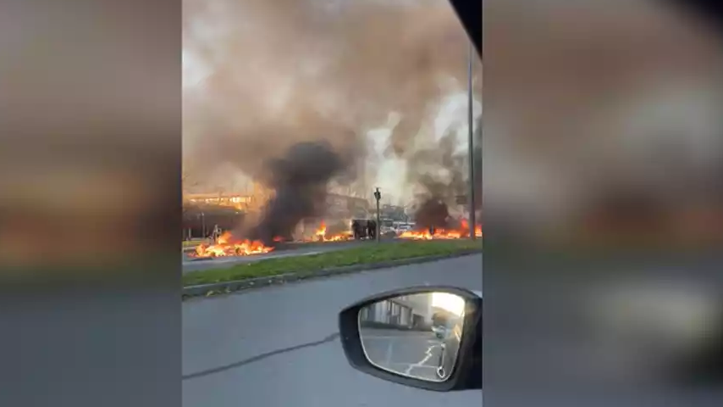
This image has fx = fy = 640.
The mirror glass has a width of 16.5cm.
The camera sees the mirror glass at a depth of 104.7cm.
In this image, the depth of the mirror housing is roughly 93.5cm.
